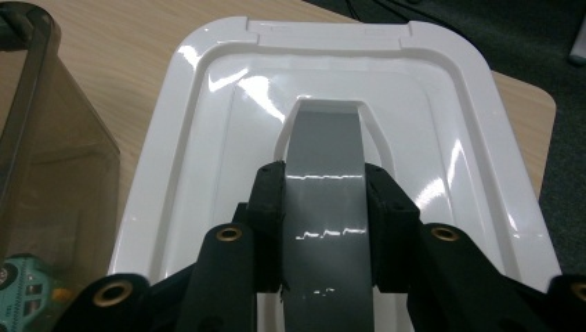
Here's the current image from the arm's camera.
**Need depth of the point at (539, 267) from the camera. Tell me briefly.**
Looks like 9.4 cm.

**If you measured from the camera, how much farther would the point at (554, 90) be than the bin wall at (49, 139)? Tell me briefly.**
By about 99.8 cm.

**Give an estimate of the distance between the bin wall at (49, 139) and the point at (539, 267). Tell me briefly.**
roughly 24.1 cm

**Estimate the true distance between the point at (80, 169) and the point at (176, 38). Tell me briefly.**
Estimated: 23.1 cm.

